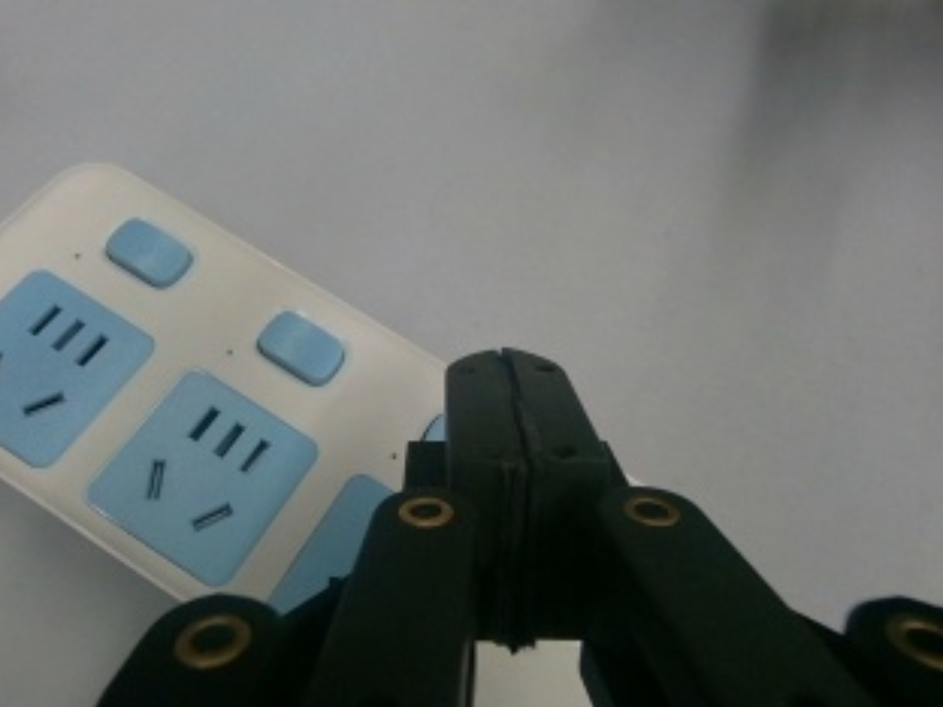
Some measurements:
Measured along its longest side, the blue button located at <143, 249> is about 19 mm.
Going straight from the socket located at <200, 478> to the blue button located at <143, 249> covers 56 mm.
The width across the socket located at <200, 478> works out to 34 mm.
